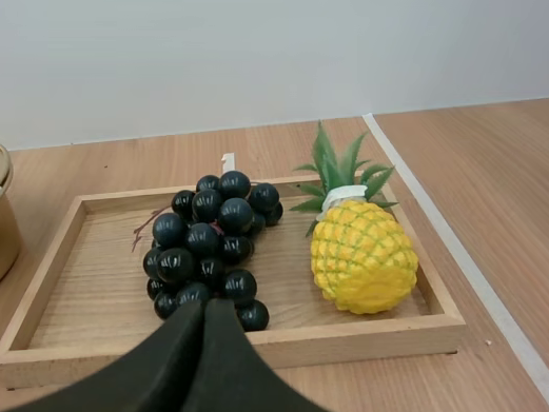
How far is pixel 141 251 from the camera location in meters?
0.304

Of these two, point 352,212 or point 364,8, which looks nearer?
point 352,212

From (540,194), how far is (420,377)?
0.704 ft

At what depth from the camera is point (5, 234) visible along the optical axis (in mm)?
289

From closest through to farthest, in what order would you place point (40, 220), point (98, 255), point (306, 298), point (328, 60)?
point (306, 298)
point (98, 255)
point (40, 220)
point (328, 60)

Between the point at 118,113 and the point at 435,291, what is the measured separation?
376 mm

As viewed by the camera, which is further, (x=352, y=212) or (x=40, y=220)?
(x=40, y=220)

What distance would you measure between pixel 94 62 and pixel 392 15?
1.027 feet

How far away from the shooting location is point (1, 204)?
275 millimetres

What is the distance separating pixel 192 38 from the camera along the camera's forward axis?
0.414 metres

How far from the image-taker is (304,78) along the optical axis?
0.452 meters

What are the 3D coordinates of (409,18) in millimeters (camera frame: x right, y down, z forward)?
(139, -194, 426)

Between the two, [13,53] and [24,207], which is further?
[13,53]

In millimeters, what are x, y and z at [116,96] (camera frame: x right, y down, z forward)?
(-175, -121, 441)

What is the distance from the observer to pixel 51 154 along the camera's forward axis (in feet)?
1.484

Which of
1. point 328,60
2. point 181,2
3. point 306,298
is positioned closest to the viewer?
point 306,298

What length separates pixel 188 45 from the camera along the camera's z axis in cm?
41.8

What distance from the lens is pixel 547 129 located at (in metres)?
0.435

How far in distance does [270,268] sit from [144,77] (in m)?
0.272

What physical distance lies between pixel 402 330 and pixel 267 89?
1.035 ft

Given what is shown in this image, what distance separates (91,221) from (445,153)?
336 millimetres

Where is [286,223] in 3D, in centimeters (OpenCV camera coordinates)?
(0.9, 1.4, 32.2)

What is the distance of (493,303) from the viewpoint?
0.260 m
